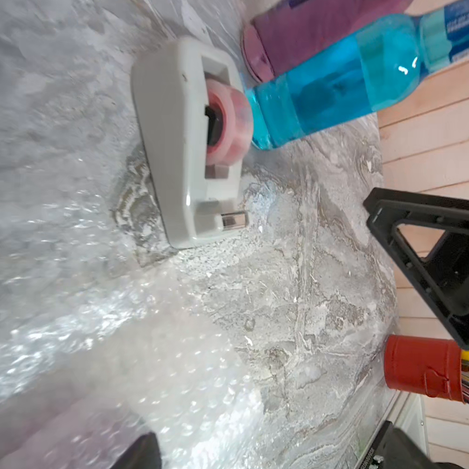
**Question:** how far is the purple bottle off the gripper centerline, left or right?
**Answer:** 4.0 centimeters to the right

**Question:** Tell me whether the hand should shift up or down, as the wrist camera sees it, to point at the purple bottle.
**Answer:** up

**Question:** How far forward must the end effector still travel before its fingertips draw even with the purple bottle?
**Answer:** 22.6 centimeters

